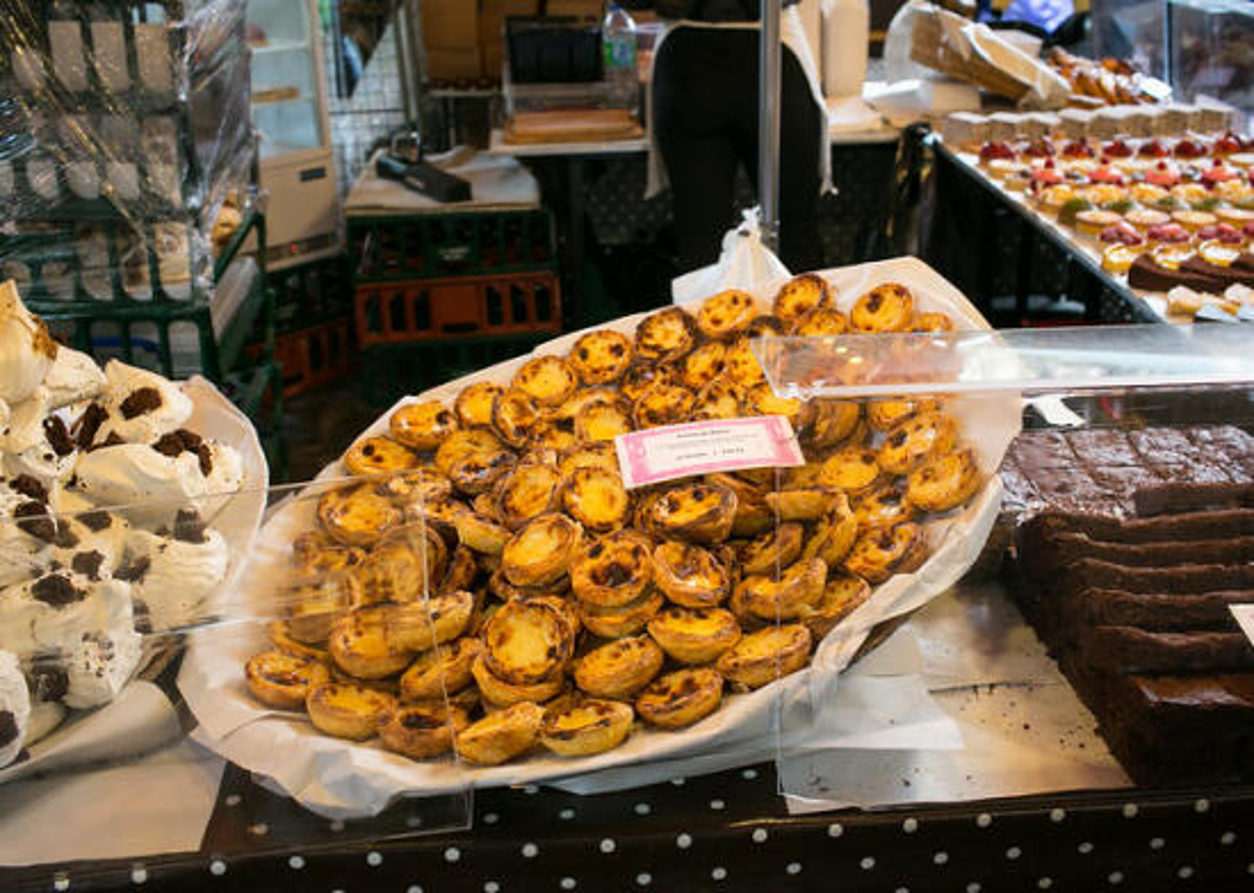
Q1. How long is the pile of custard tart at x=596, y=563 physically?
[1] 0.47m [2] 0.69m
A1. 2

Q2. Which is nearest the camera out of the white plastic bag at x=733, y=265 and the white paper liner at x=733, y=723?
[1] the white paper liner [2] the white plastic bag
A2. 1

Q3. Report the longest visible dimension of the white paper liner at x=733, y=723.
[1] 0.75m [2] 1.26m
A3. 1

Q4. Next: overall length of the custard tart at x=764, y=657.
[1] 0.35m [2] 0.17m [3] 0.08m
A4. 3

